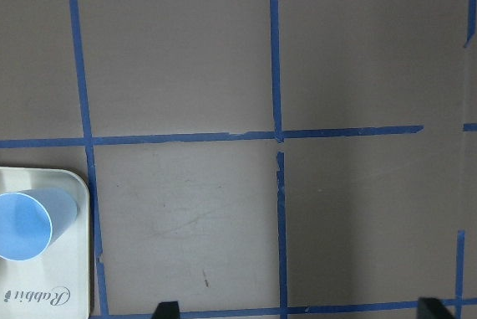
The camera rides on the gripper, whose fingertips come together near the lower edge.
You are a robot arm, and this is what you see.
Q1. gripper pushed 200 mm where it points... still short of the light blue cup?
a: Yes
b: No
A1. a: Yes

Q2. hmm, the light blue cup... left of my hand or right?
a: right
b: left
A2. b: left

